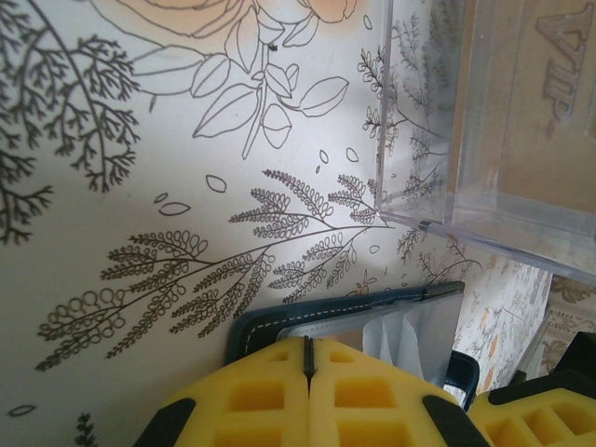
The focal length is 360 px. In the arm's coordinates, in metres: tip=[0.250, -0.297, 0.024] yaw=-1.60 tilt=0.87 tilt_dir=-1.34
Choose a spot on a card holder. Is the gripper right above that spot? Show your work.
Card holder: at (279, 320)
Where the gripper would land: (281, 343)
Gap right in the picture ≈ -0.002 m
Gap up in the picture ≈ 0.009 m
Picture right, in the arm's axes = (cos(yaw), sin(yaw)) = (cos(-1.60), sin(-1.60)) = (-0.029, -1.000)
Picture up, in the arm's axes = (-sin(yaw), cos(yaw)) = (1.000, -0.029)
Move = gap right × picture right + gap up × picture up = -0.002 × (-0.029, -1.000) + 0.009 × (1.000, -0.029) = (0.009, 0.002) m
Goal = tip + move = (0.250, -0.297) + (0.009, 0.002) = (0.259, -0.295) m
Length of the move = √(0.009² + 0.002²) = 0.009 m
Lined up (within 0.02 m)? 0.009 < 0.02, so yes
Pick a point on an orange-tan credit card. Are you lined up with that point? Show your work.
Orange-tan credit card: at (521, 93)
Where the gripper would land: (281, 343)
Gap right in the picture ≈ 0.067 m
Gap up in the picture ≈ 0.066 m
Picture right, in the arm's axes = (cos(yaw), sin(yaw)) = (cos(-1.60), sin(-1.60)) = (-0.029, -1.000)
Picture up, in the arm's axes = (-sin(yaw), cos(yaw)) = (1.000, -0.029)
Move = gap right × picture right + gap up × picture up = 0.067 × (-0.029, -1.000) + 0.066 × (1.000, -0.029) = (0.064, -0.069) m
Goal = tip + move = (0.250, -0.297) + (0.064, -0.069) = (0.314, -0.366) m
Length of the move = √(0.064² + (-0.069)²) = 0.094 m
Lined up (within 0.02 m)? 0.094 ≥ 0.02, so no
